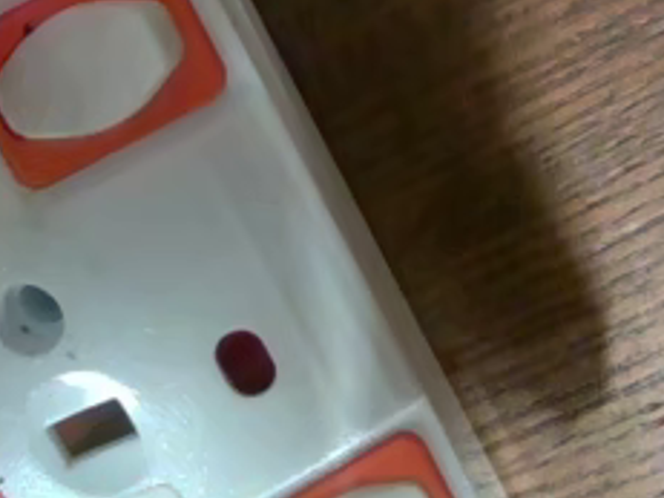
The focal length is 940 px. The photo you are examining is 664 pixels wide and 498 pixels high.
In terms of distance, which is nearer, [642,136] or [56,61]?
[56,61]

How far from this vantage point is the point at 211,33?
0.09 metres

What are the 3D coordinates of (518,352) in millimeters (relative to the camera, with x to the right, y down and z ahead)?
(22, 12, 114)

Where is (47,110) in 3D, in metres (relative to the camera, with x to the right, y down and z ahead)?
(-0.026, -0.012, 0.082)

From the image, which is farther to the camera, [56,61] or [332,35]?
[332,35]

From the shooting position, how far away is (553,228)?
109 millimetres

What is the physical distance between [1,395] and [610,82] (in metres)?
0.07

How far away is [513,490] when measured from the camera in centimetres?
12.1

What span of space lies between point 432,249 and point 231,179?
0.107ft

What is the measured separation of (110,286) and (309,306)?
0.74 inches

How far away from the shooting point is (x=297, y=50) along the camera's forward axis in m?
0.10

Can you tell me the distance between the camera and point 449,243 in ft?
0.36

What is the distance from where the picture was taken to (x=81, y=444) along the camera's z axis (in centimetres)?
9.3

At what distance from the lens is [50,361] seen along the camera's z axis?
9.0cm

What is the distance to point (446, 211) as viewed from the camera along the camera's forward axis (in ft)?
0.36

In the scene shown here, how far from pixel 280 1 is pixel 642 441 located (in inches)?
2.69

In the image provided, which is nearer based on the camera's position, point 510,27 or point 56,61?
point 56,61

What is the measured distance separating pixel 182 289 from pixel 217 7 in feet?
0.09

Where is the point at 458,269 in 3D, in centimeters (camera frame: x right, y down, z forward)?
(1.5, 0.2, 11.1)

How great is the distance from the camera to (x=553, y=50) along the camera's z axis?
102mm
